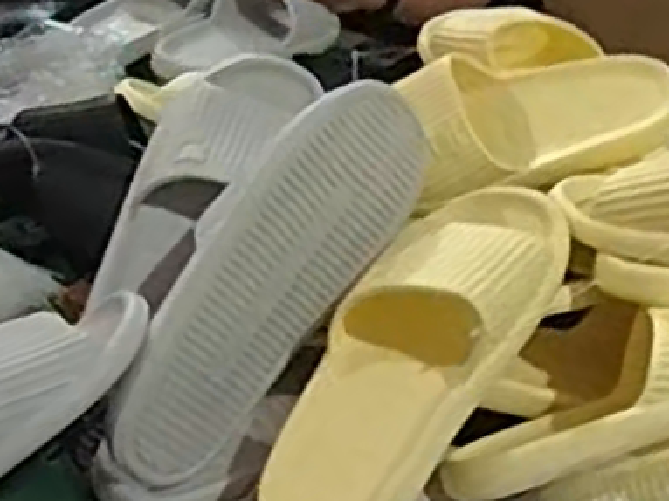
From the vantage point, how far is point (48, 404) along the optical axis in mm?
609

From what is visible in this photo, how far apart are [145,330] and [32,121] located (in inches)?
10.50

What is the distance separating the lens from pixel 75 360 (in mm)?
625

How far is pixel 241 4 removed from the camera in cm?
120.8

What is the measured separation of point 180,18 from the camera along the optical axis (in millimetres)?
1151

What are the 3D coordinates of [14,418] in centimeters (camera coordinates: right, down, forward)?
(-17.2, 9.1, 60.3)

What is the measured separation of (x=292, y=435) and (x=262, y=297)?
0.092m

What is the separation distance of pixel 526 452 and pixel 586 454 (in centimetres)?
3.1

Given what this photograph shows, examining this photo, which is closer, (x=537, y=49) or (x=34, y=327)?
(x=34, y=327)

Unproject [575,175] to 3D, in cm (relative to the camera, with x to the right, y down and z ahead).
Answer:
(15.2, -4.8, 73.5)

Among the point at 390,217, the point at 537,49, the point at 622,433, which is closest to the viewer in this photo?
the point at 622,433

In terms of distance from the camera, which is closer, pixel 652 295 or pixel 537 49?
pixel 652 295

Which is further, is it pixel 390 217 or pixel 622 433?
pixel 390 217

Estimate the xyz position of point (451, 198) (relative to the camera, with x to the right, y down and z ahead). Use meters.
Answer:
(0.075, -0.034, 0.747)

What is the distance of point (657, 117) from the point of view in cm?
74.6

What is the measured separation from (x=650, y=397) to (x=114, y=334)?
29.6 cm

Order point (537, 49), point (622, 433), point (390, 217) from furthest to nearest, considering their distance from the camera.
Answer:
point (537, 49)
point (390, 217)
point (622, 433)

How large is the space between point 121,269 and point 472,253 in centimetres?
25.2

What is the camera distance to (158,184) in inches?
29.94

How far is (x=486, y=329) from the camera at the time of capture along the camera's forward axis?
0.628 m

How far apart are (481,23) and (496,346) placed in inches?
12.56

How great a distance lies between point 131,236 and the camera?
2.547 ft

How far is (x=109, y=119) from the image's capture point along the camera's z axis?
2.823 feet
